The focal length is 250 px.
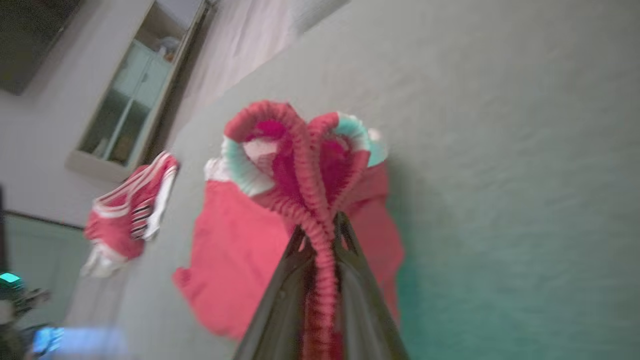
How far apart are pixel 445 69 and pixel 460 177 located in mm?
81

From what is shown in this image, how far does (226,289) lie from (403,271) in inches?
6.49

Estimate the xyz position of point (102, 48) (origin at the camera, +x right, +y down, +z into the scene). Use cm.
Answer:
(-182.8, -128.2, 197.1)

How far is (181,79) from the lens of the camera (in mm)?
2440

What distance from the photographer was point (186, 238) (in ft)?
1.12

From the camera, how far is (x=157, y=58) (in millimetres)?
1980

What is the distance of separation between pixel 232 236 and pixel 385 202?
0.536 ft

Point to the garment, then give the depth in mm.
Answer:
[235,250], 241 mm

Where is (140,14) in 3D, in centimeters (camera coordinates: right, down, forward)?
(-168.6, -174.6, 220.3)

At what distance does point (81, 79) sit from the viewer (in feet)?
6.06

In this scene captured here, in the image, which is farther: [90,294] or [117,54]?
[117,54]

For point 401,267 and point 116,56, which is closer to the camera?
point 401,267

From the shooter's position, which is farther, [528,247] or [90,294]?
[90,294]

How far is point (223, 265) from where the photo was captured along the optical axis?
24.5cm

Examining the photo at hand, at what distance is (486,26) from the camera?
0.521ft

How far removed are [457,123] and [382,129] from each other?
0.05 metres

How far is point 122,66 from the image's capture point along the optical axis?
1785 mm

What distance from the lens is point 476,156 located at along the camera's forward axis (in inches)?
5.46
